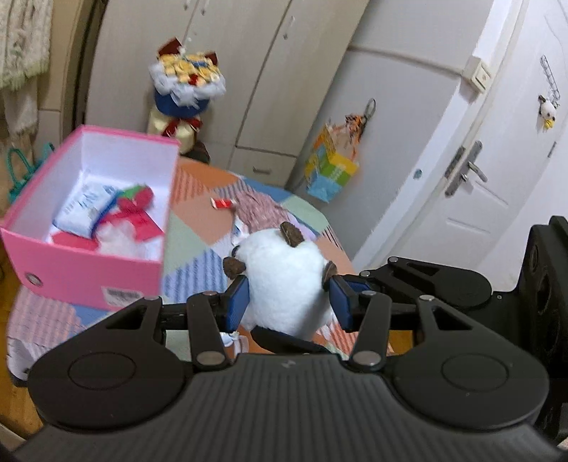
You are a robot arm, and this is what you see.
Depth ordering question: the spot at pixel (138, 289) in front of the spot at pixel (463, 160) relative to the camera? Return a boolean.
True
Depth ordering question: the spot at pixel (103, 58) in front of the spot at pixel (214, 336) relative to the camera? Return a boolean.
False
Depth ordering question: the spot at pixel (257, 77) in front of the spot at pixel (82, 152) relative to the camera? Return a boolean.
False
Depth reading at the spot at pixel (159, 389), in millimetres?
48
